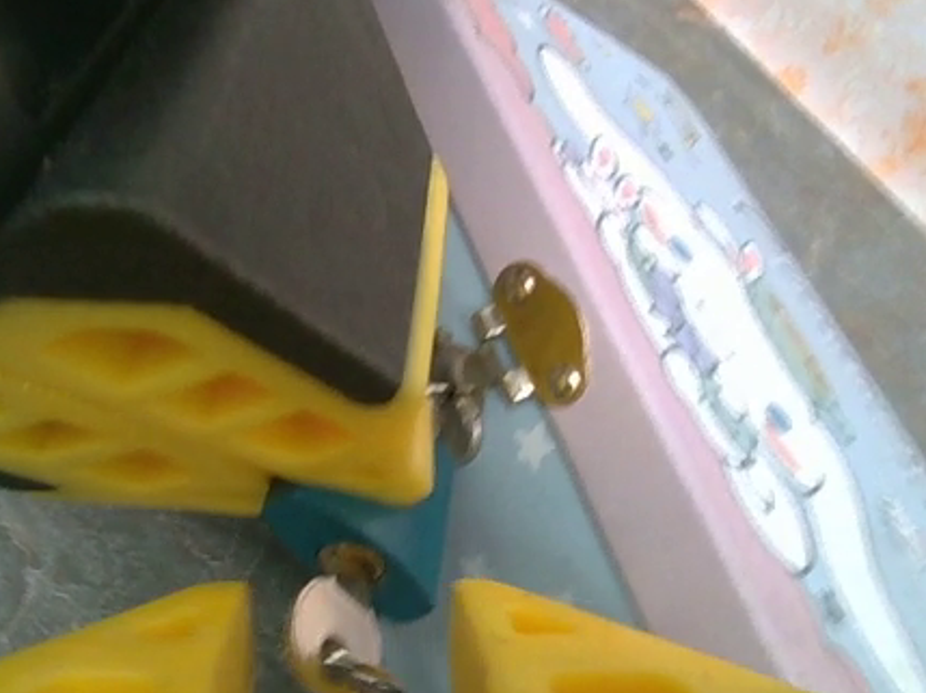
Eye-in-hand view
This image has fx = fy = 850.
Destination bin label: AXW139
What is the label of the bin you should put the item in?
AXW139
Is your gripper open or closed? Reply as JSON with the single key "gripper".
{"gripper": "open"}
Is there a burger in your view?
No, there isn't.
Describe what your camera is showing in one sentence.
Two yellow gripper fingers reach in from the bottom edge near a teal lock with a key in it, beside a pastel box with a cartoon design and a metal latch, while a black and yellow object covers the upper left.
